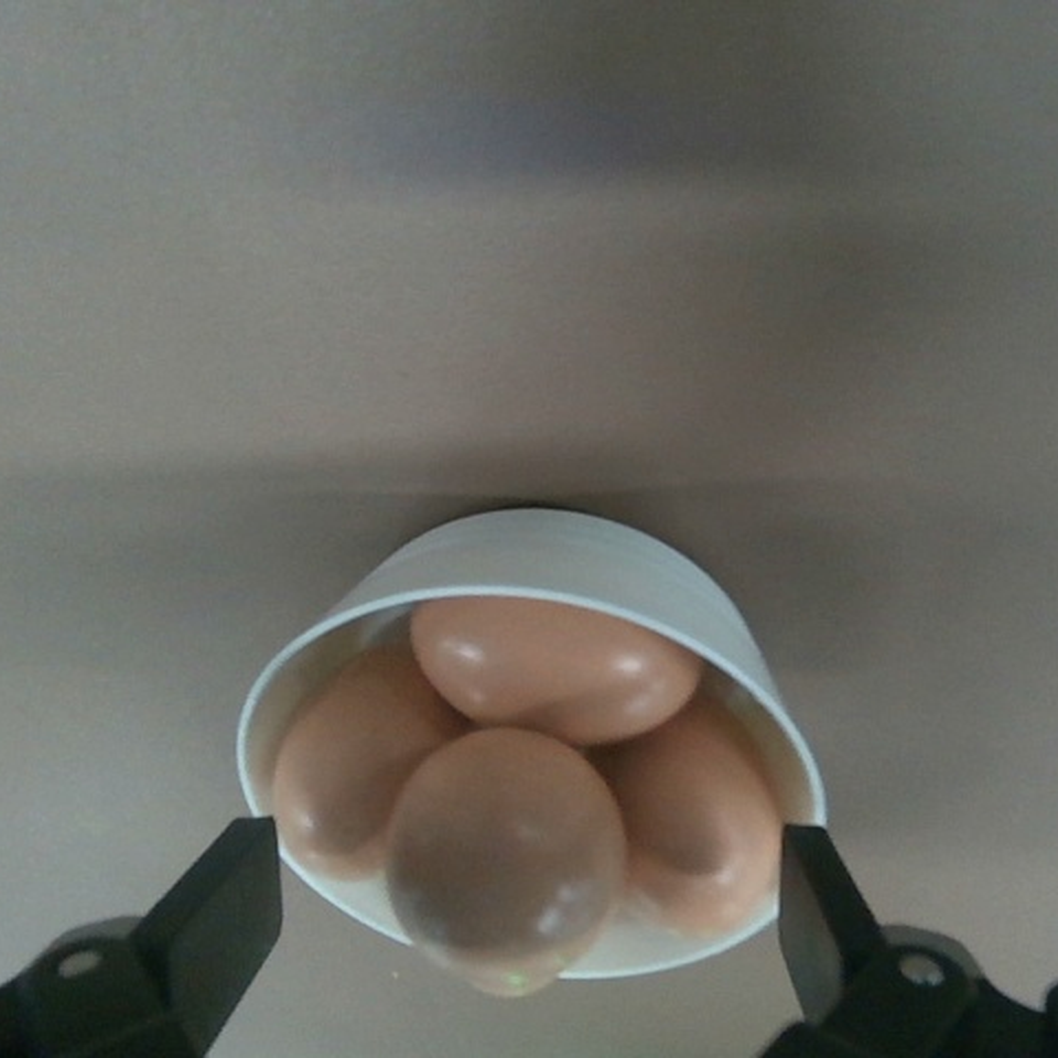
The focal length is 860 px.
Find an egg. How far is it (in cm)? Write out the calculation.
Location: (505, 856)
Opposite edges: (438, 959), (573, 750)
Apparent size = sqrt((573 - 438)**2 + (959 - 750)**2) = 249 px
Actual size ~ 4.2 cm
Distance from the camera = focal length * actual size / apparent size = 860 * 4.2 / 249 = 14.5 cm
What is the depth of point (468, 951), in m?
0.14
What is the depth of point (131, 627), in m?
0.21
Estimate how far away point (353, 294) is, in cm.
16.2
